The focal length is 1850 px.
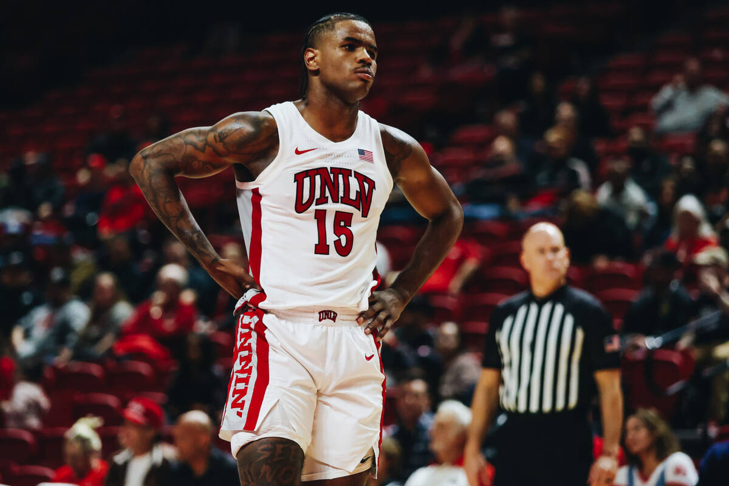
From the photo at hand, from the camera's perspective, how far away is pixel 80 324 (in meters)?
18.0

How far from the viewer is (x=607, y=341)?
8.44 m

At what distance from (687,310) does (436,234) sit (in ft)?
21.6

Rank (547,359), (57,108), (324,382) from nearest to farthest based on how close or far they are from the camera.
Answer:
1. (324,382)
2. (547,359)
3. (57,108)

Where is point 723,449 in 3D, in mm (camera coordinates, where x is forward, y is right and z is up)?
(8172, 1587, -912)

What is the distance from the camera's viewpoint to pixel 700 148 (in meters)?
16.6

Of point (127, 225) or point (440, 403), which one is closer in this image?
point (440, 403)

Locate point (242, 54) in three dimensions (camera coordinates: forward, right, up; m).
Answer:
(32.22, -2.14, 3.28)

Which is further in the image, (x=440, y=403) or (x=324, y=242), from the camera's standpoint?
(x=440, y=403)

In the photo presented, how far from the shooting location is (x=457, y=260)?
17156mm

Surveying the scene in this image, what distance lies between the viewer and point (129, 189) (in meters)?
21.6

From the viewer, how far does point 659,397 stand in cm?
1223

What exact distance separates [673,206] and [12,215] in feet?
33.3

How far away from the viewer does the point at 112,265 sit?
19.6 meters

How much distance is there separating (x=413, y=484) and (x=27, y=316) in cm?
839

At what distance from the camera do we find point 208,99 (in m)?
29.1

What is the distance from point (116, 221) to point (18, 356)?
12.9 feet

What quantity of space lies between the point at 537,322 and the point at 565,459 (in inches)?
27.2

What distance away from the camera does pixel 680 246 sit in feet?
47.0

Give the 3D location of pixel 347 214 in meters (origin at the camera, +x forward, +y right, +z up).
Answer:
(5.99, -0.05, 0.09)

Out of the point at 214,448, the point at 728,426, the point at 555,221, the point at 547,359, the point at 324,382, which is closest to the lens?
the point at 324,382

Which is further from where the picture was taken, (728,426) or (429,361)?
(429,361)

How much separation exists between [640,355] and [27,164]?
14.0 metres
